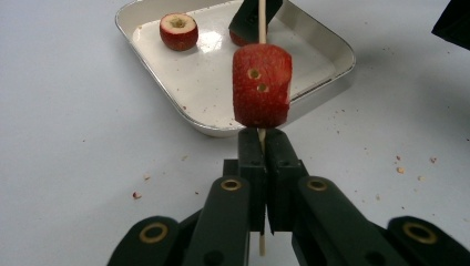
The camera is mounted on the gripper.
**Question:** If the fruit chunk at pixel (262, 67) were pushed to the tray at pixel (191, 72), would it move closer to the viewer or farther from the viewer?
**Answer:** farther

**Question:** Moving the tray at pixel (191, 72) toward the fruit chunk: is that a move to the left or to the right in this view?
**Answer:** right

